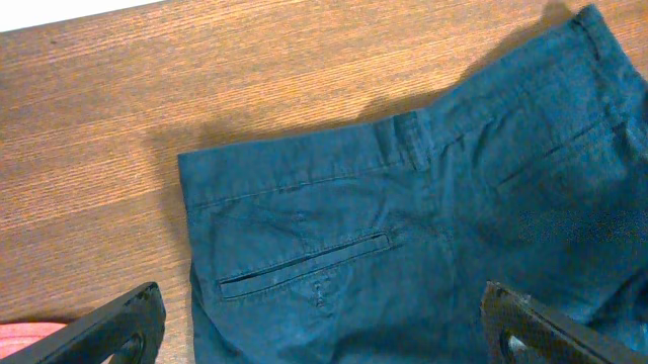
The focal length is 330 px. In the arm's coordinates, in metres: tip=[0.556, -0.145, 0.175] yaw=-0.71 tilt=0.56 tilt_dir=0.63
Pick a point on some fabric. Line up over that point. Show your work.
Fabric: at (358, 221)
Spot straight below the gripper: (292, 241)
Offset right in the picture ≈ 0.056 m
Offset up in the picture ≈ 0.016 m
Picture right, in the arm's axes = (cos(yaw), sin(yaw)) = (cos(-0.71), sin(-0.71)) = (0.758, -0.652)
Picture up, in the arm's axes = (-sin(yaw), cos(yaw)) = (0.652, 0.758)
Move = offset right × picture right + offset up × picture up = 0.056 × (0.758, -0.652) + 0.016 × (0.652, 0.758) = (0.053, -0.024) m
Target = tip + move = (0.556, -0.145) + (0.053, -0.024) = (0.609, -0.169) m
Distance to move = √(0.053² + (-0.024)²) = 0.058 m
Lined up before moving (within 0.02 m)? 0.058 ≥ 0.02, so no
